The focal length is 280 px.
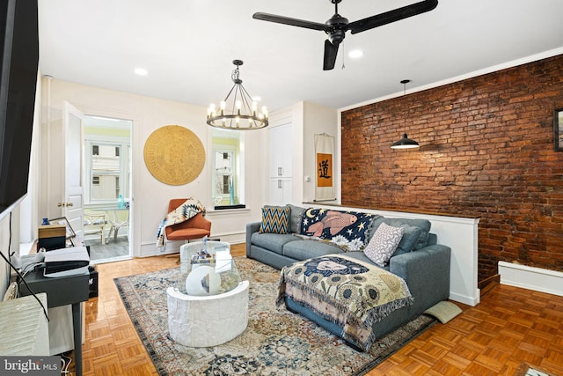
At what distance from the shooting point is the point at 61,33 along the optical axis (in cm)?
266

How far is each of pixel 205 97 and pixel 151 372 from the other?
3.91 m

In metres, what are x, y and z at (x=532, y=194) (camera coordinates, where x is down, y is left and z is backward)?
(0.07, -2.92, -3.20)

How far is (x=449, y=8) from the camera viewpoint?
2.31 meters

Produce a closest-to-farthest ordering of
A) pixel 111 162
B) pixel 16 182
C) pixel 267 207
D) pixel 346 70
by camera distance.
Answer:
pixel 16 182, pixel 346 70, pixel 267 207, pixel 111 162

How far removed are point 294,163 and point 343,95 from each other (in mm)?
1432

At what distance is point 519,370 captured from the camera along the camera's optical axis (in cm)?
182

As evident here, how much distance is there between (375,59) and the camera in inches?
128

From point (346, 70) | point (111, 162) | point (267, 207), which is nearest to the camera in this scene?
point (346, 70)

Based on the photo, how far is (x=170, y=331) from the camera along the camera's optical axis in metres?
2.16

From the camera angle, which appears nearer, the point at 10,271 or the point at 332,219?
the point at 10,271

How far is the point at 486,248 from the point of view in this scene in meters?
3.56

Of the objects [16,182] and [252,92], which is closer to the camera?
[16,182]

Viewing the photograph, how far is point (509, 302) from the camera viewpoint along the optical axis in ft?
9.48

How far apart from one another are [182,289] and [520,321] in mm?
2973

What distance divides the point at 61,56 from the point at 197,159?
7.67 feet

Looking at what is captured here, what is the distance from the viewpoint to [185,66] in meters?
3.39

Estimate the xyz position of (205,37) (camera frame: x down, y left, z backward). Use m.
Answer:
(-1.49, 0.75, -2.73)

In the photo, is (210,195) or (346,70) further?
(210,195)

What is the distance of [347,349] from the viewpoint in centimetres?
202

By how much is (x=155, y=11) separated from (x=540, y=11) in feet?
10.8

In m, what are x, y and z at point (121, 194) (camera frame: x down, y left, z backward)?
(0.15, 3.77, -6.51)

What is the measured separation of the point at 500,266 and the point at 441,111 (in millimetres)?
2209
